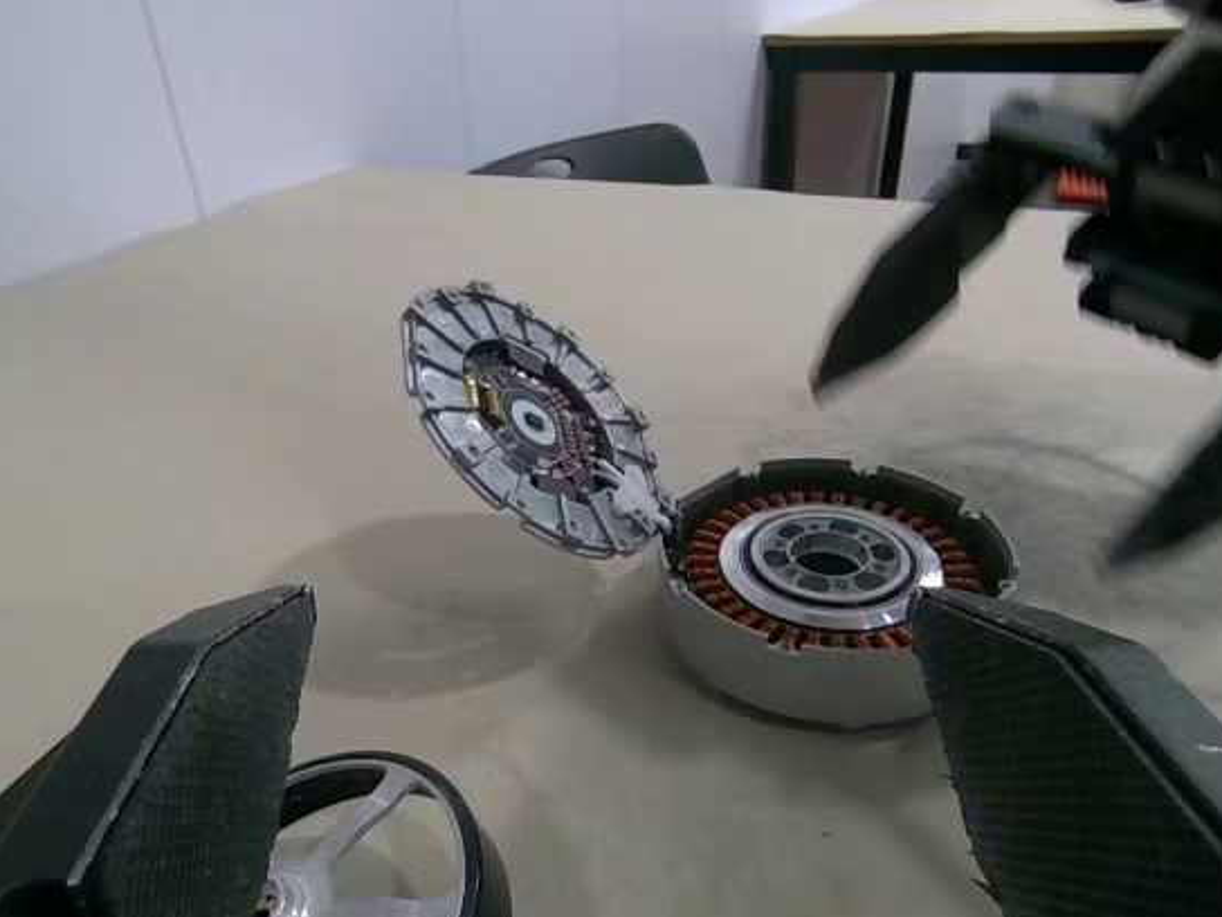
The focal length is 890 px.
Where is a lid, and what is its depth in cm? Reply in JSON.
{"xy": [537, 425], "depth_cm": 23.0}
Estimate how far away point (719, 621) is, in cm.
21.1
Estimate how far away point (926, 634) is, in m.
0.098
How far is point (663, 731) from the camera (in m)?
0.216
